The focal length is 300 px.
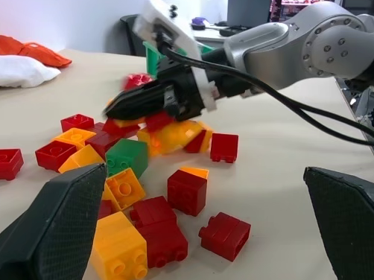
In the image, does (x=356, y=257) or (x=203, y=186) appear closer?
(x=356, y=257)

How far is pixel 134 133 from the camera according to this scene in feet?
1.074

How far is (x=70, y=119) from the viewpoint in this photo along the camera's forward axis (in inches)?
15.44

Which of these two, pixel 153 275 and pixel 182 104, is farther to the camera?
pixel 182 104

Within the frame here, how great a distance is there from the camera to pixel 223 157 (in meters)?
0.338

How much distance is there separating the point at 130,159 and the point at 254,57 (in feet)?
0.480

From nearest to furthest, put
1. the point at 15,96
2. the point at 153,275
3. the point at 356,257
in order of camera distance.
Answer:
1. the point at 356,257
2. the point at 153,275
3. the point at 15,96

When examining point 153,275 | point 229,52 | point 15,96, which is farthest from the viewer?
point 15,96

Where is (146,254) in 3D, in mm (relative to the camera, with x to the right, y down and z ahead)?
(-27, 77, 192)

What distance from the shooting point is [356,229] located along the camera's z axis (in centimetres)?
7.2

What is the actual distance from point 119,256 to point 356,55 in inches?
9.84

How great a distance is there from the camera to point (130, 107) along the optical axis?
29.0 centimetres

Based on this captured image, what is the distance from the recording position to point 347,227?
75 millimetres

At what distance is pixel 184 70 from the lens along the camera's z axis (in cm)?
27.3

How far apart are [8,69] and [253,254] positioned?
59.5 centimetres

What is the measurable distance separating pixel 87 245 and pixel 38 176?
271 mm

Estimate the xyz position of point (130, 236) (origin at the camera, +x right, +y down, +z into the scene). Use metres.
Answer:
(-0.037, 0.064, 0.191)

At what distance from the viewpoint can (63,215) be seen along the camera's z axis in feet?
0.218

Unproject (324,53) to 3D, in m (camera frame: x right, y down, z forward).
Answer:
(0.118, -0.075, 0.256)

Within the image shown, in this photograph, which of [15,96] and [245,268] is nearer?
[245,268]

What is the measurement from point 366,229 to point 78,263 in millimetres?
72

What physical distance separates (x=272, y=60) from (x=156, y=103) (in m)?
0.113

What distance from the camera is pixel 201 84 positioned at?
269 millimetres
